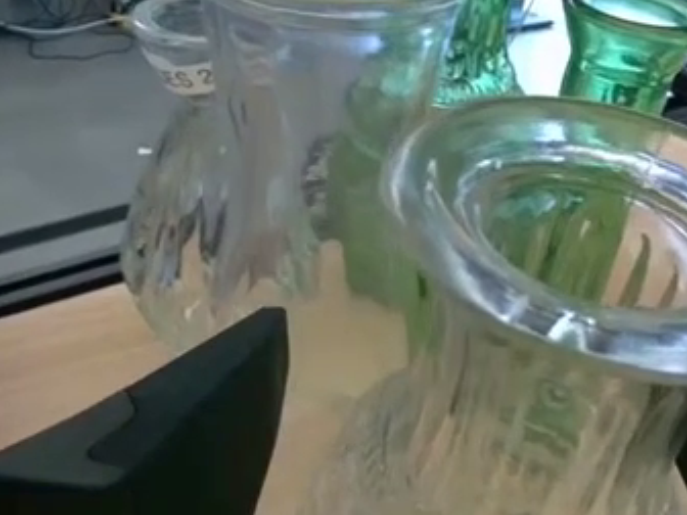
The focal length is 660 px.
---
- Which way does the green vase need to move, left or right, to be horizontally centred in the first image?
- Left
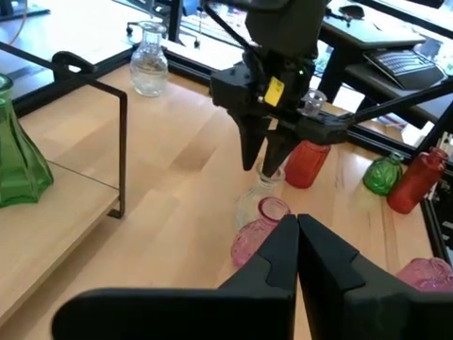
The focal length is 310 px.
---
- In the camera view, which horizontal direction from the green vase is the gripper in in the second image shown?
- Right
